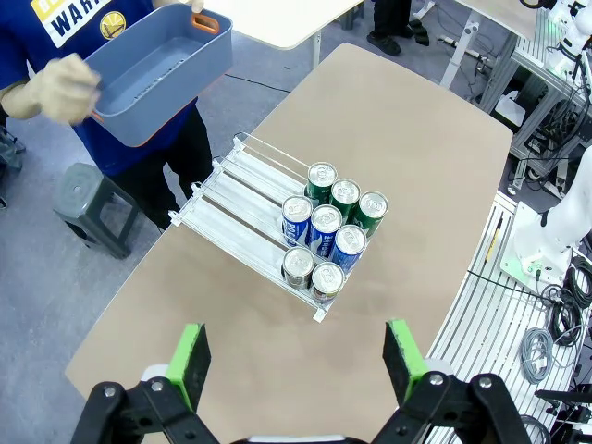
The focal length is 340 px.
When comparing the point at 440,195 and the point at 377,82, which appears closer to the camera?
the point at 440,195

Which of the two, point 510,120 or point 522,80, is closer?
point 510,120

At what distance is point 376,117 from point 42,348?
1.923 metres

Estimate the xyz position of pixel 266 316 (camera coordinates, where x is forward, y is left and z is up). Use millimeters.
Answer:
(623, 59, -177)

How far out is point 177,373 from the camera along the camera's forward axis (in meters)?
0.110

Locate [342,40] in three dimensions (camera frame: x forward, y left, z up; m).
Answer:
(2.323, -0.353, 1.446)

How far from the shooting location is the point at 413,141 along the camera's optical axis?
0.788 metres

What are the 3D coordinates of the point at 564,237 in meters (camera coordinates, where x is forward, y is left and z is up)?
(0.636, -0.661, -0.031)

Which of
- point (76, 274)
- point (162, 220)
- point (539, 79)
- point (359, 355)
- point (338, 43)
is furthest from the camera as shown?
point (338, 43)

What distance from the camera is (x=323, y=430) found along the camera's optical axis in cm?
53.8

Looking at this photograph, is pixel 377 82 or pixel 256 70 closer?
pixel 377 82

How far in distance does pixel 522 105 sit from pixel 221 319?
7.094 feet

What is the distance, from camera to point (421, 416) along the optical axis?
3.09 inches

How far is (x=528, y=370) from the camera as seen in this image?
67.3cm

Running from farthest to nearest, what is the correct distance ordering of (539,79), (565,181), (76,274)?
1. (565,181)
2. (539,79)
3. (76,274)

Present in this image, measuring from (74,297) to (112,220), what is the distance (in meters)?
0.473

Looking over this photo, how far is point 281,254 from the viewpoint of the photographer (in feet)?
2.180

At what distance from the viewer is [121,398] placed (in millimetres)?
90

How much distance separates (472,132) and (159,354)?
3.078ft

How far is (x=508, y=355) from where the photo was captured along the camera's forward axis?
0.706 m

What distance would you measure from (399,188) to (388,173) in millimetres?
43

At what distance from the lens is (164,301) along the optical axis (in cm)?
62.9

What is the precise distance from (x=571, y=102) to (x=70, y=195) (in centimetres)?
276.6
